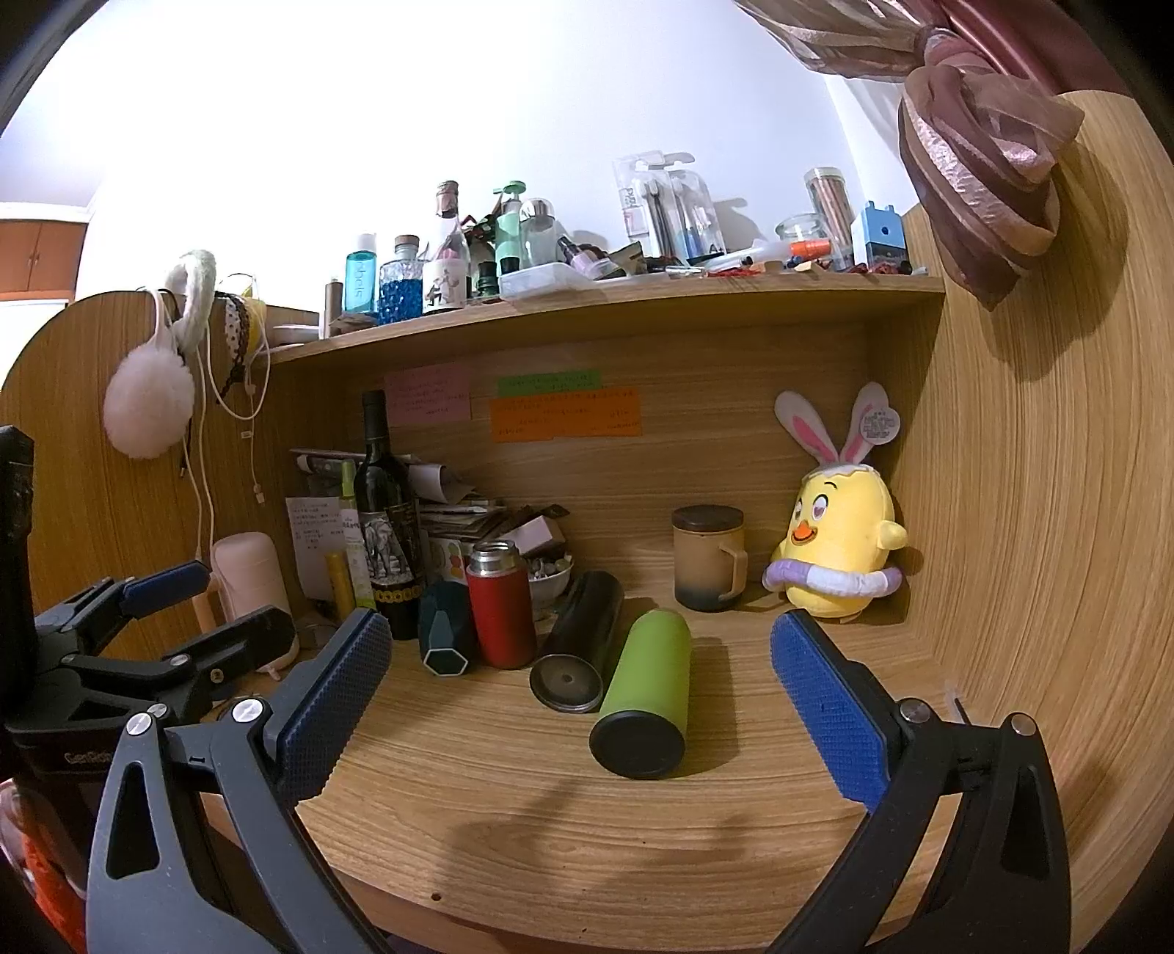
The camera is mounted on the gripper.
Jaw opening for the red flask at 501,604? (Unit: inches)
Probably around 2.3 in.
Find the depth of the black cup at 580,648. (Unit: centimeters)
36.9 cm.
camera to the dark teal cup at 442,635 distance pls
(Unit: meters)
0.415 m, roughly.
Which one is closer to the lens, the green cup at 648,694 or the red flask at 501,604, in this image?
The green cup, by the look of it.
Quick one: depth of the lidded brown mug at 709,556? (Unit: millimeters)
503 mm.
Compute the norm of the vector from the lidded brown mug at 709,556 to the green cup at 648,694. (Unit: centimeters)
Best guess: 24.9 cm.
